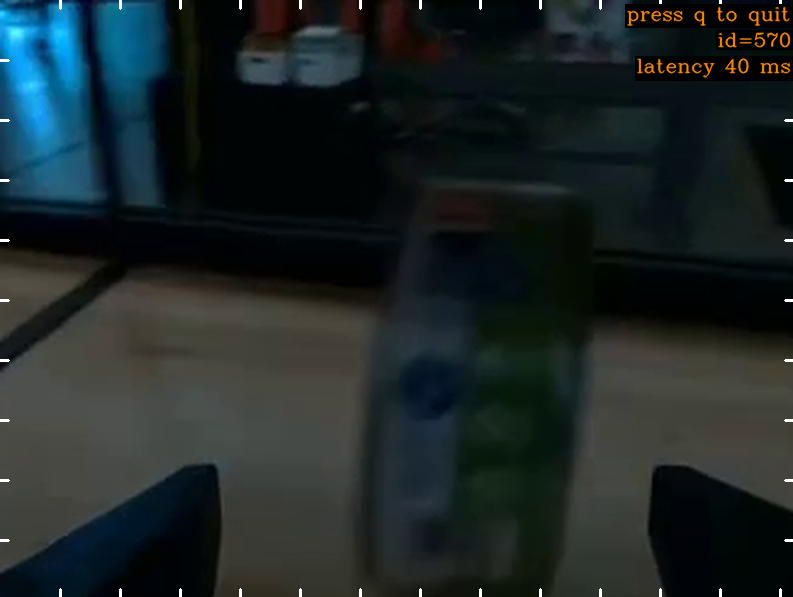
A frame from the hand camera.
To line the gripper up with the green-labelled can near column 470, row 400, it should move 0.6 centimetres right and 0.6 centimetres up.
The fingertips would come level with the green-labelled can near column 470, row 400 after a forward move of 1.6 centimetres.
